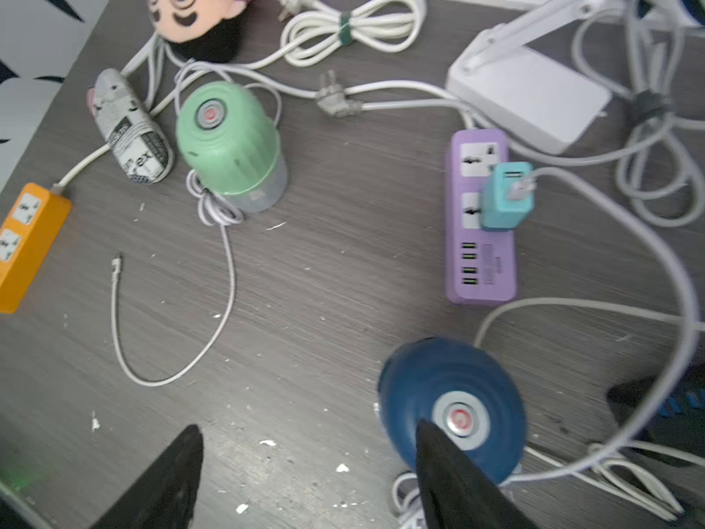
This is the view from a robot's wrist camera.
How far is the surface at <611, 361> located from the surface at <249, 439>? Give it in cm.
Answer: 33.7
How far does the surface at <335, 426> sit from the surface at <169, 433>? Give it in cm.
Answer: 18.1
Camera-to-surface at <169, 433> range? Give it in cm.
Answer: 29.4
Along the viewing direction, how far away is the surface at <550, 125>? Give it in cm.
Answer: 31.3
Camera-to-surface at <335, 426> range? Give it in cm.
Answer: 28.7
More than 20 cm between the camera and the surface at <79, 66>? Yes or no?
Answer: yes
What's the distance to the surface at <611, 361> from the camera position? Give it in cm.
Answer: 28.5
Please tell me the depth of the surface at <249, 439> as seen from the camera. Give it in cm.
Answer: 28.8
